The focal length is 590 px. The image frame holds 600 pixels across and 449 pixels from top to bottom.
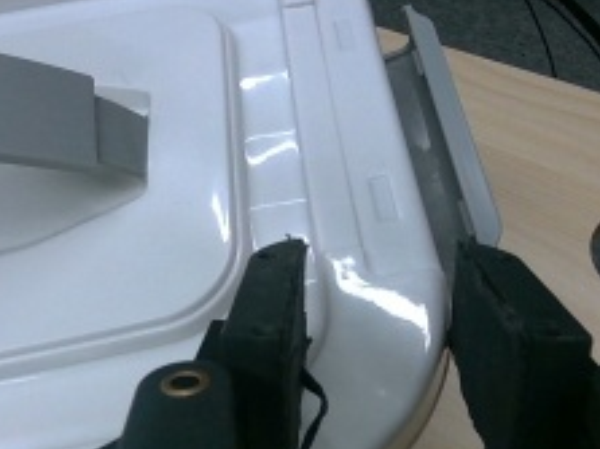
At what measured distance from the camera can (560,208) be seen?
0.27 metres

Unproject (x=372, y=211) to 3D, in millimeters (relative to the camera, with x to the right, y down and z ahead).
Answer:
(19, -3, 152)

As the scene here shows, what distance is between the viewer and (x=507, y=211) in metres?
0.27

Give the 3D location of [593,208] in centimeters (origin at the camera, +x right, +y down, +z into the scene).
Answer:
(13.5, -0.7, 26.2)

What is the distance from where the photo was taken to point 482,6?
1.30m

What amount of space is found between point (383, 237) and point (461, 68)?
0.689ft

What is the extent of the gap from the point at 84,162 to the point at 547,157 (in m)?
0.21

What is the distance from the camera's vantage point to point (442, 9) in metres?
1.31

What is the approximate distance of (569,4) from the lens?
124.0cm

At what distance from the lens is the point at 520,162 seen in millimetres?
282

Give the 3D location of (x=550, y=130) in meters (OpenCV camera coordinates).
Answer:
(0.126, -0.047, 0.290)

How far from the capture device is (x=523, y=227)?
0.26 metres

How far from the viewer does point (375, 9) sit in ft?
4.41

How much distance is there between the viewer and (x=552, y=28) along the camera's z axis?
123.1cm
